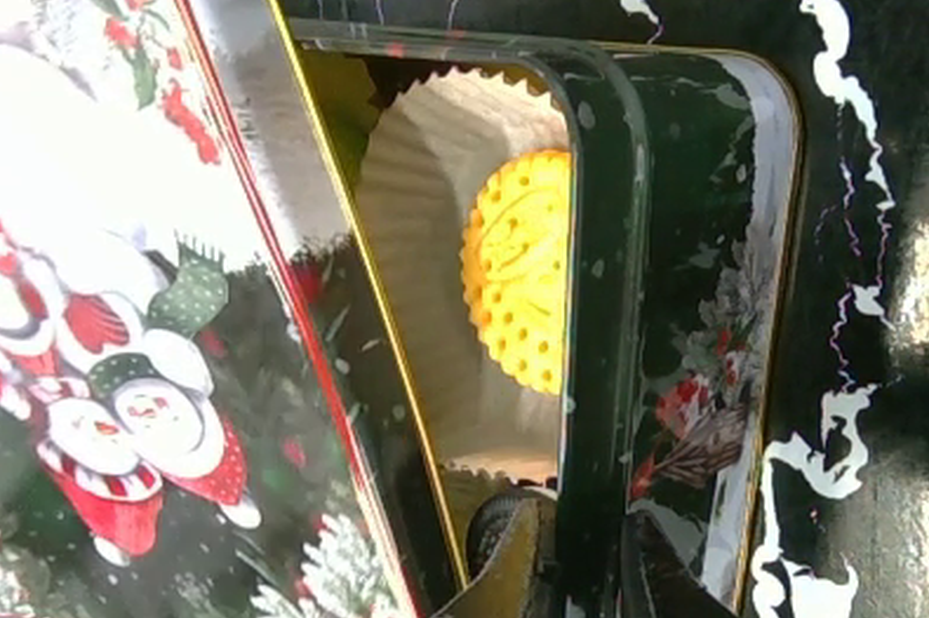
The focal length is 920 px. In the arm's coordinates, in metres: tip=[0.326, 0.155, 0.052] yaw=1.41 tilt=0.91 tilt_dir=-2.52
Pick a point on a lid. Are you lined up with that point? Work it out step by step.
Lid: pixel (121, 367)
Going straight down, the gripper lands at: (738, 464)
Offset right in the picture ~ -0.097 m
Offset up in the picture ~ 0.017 m
Picture right, in the arm's axes = (cos(yaw), sin(yaw)) = (cos(1.41), sin(1.41)) = (0.160, 0.987)
Picture up, in the arm's axes = (-sin(yaw), cos(yaw)) = (-0.987, 0.160)
Move = offset right * picture right + offset up * picture up = -0.097 * (0.160, 0.987) + 0.017 * (-0.987, 0.160) = (-0.032, -0.093) m
Goal = tip + move = (0.326, 0.155) + (-0.032, -0.093) = (0.294, 0.062) m
Length of the move = sqrt((-0.032)**2 + (-0.093)**2) = 0.098 m
Lined up (within 0.02 m)? 0.098 >= 0.02, so no
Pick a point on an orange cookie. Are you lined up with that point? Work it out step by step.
Orange cookie: pixel (513, 262)
Going straight down, the gripper lands at: (738, 464)
Offset right in the picture ~ -0.037 m
Offset up in the picture ~ 0.037 m
Picture right, in the arm's axes = (cos(yaw), sin(yaw)) = (cos(1.41), sin(1.41)) = (0.160, 0.987)
Picture up, in the arm's axes = (-sin(yaw), cos(yaw)) = (-0.987, 0.160)
Move = offset right * picture right + offset up * picture up = -0.037 * (0.160, 0.987) + 0.037 * (-0.987, 0.160) = (-0.042, -0.031) m
Goal = tip + move = (0.326, 0.155) + (-0.042, -0.031) = (0.284, 0.124) m
Length of the move = sqrt((-0.042)**2 + (-0.031)**2) = 0.052 m
Lined up (within 0.02 m)? 0.052 >= 0.02, so no
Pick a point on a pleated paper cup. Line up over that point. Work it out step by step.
Pleated paper cup: pixel (457, 125)
Going straight down, the gripper lands at: (738, 464)
Offset right in the picture ~ -0.050 m
Offset up in the picture ~ 0.063 m
Picture right, in the arm's axes = (cos(yaw), sin(yaw)) = (cos(1.41), sin(1.41)) = (0.160, 0.987)
Picture up, in the arm's axes = (-sin(yaw), cos(yaw)) = (-0.987, 0.160)
Move = offset right * picture right + offset up * picture up = -0.050 * (0.160, 0.987) + 0.063 * (-0.987, 0.160) = (-0.070, -0.039) m
Goal = tip + move = (0.326, 0.155) + (-0.070, -0.039) = (0.256, 0.116) m
Length of the move = sqrt((-0.070)**2 + (-0.039)**2) = 0.080 m
Lined up before the move (within 0.02 m)? 0.080 >= 0.02, so no
